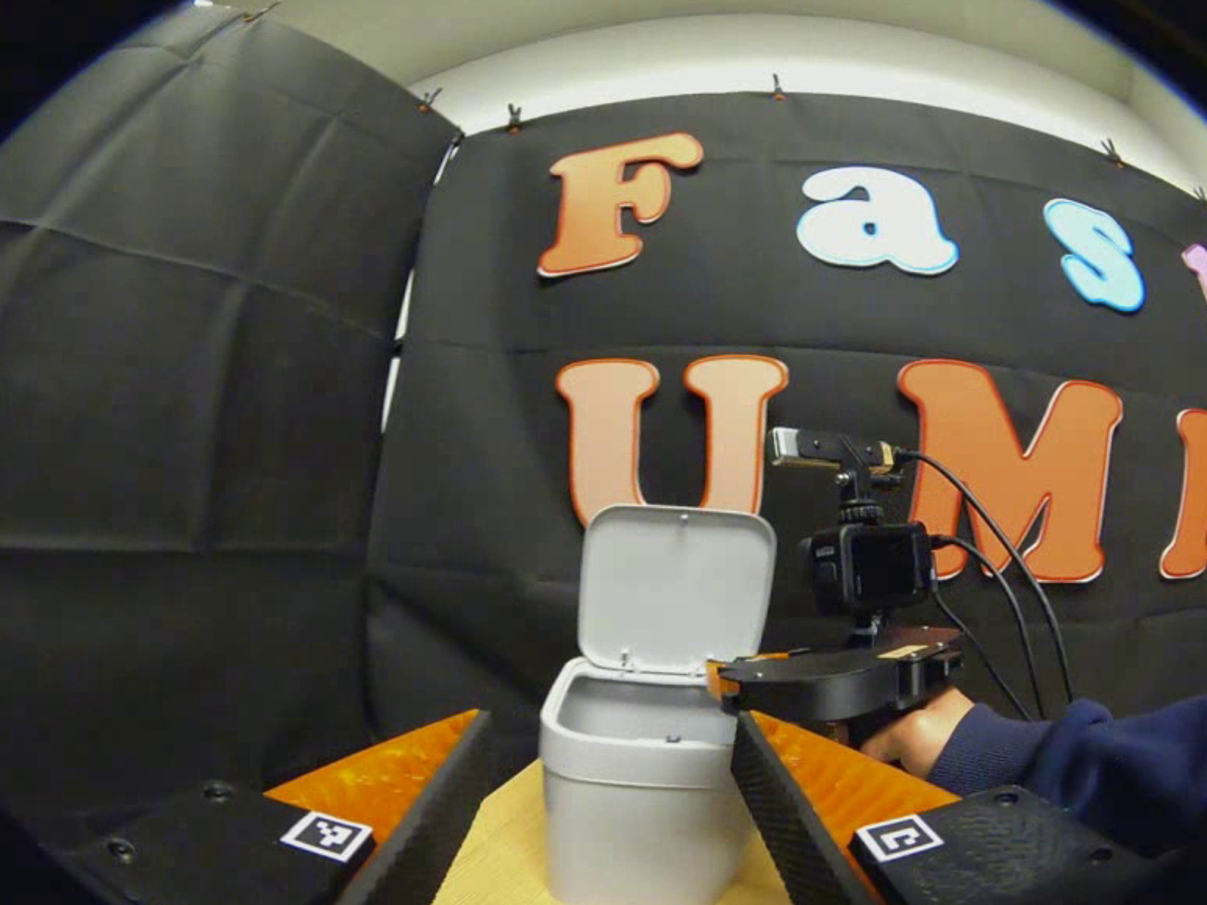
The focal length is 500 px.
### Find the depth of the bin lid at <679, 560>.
Approximately 54.5 centimetres

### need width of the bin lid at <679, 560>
Approximately 21.6 centimetres

